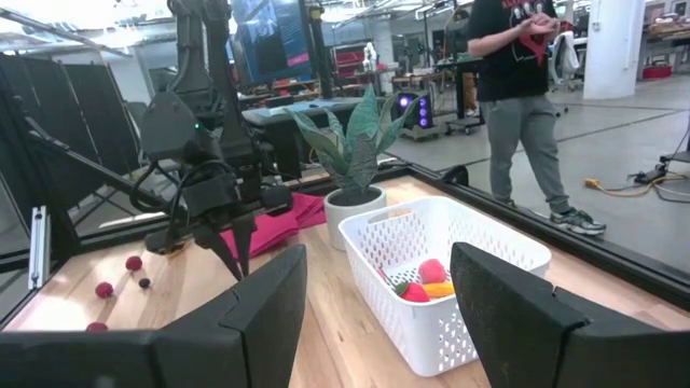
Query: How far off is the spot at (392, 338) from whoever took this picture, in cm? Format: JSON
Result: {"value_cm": 34.2}
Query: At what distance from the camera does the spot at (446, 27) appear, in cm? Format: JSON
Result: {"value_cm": 493.0}
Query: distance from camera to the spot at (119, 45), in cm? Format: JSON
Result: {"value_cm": 434.8}
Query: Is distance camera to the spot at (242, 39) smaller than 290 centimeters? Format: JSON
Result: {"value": true}
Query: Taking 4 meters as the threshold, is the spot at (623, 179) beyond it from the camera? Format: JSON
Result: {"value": false}
